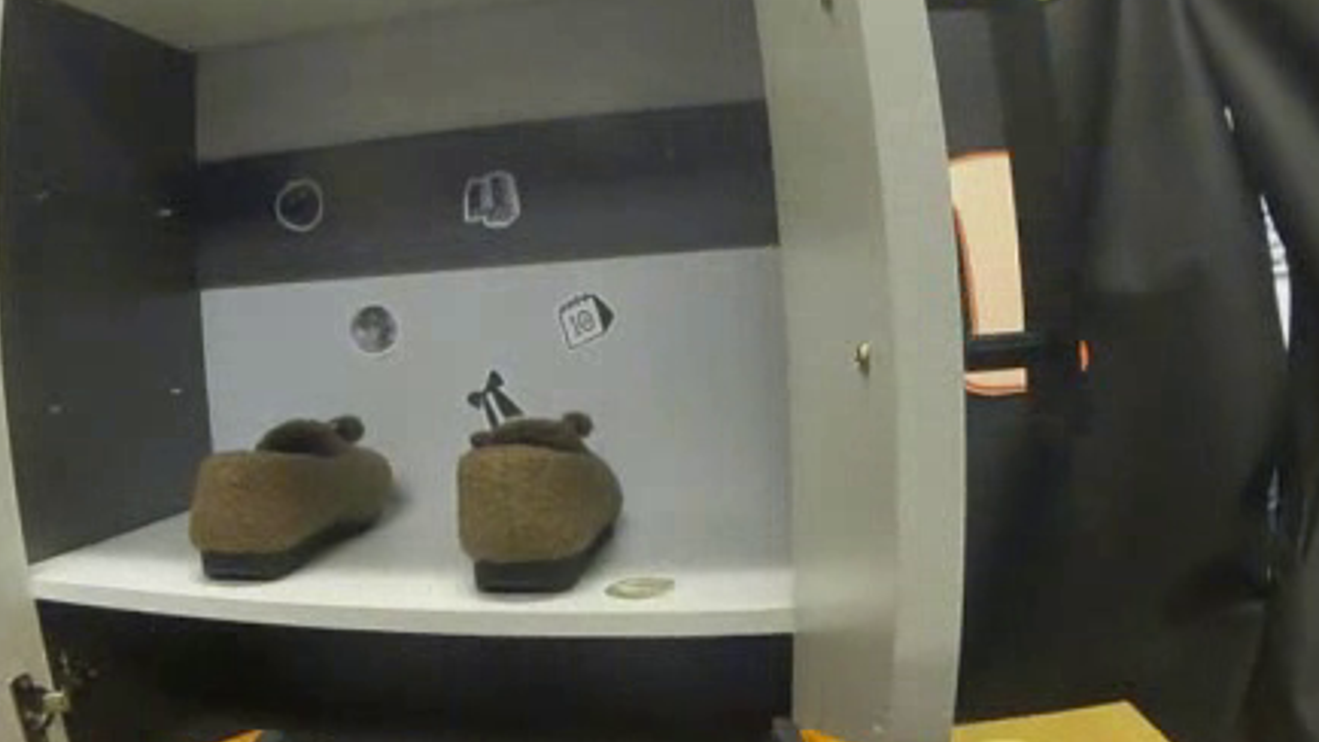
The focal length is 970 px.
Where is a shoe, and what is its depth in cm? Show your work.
Position in the image: (536, 488)
Edge pixels: (461, 512), (618, 495)
Size in pixels = √((618 - 461)² + (512 - 495)²) = 158 px
Physical size ≈ 8.4 cm
Distance = focal length × physical size / size in pixels = 970 × 8.4 / 158 = 51.6 cm
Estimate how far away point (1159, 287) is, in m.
0.974
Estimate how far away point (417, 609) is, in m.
0.479
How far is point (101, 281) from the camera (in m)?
0.661
